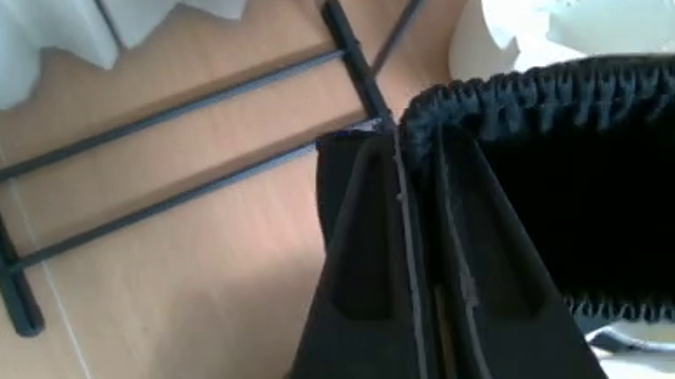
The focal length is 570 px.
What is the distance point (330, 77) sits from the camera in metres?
1.208

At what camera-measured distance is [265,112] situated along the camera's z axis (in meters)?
1.171

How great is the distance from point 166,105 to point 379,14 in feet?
1.641

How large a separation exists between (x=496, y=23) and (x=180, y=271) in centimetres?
74.2

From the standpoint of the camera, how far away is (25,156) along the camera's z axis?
1.083m

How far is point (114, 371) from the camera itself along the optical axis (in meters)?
1.035

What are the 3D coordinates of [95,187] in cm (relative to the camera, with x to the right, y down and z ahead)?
(-45.4, -0.4, 109.4)

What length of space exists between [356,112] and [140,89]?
43.6 centimetres

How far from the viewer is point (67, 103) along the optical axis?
111.4 centimetres

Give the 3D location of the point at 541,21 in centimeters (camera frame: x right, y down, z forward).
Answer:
(46.2, -37.9, 123.6)

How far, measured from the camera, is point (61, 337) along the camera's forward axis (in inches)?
40.91

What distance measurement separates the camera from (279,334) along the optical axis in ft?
3.561

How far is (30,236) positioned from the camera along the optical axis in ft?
3.482

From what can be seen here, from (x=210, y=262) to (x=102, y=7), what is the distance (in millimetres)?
489

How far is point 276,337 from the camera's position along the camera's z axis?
1.083 meters

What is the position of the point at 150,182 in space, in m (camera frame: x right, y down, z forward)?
(-0.356, -0.014, 1.110)

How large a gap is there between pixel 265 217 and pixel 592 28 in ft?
2.683

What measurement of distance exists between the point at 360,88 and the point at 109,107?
0.501 m
